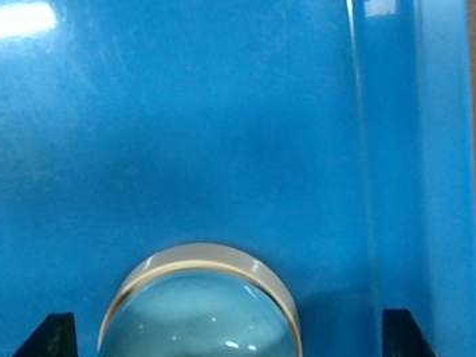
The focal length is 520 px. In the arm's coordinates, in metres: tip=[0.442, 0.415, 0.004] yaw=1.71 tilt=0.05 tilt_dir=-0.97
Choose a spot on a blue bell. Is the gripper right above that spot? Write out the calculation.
Blue bell: at (199, 350)
Spot straight below the gripper: (229, 319)
Offset right in the image ≈ -0.005 m
Offset up in the image ≈ 0.006 m (measured in the arm's xy plane; from this camera angle, the point appears below the landing spot)
Image right, in the arm's axes = (cos(yaw), sin(yaw)) = (cos(1.71), sin(1.71)) = (-0.139, 0.990)
Image up, in the arm's axes = (-sin(yaw), cos(yaw)) = (-0.990, -0.139)
Move = offset right · image right + offset up · image up = -0.005 · (-0.139, 0.990) + 0.006 · (-0.990, -0.139) = (-0.005, -0.006) m
Target = tip + move = (0.442, 0.415) + (-0.005, -0.006) = (0.437, 0.409) m
Distance to move = √((-0.005)² + (-0.006)²) = 0.008 m
Lined up (within 0.02 m)? 0.008 < 0.02, so yes
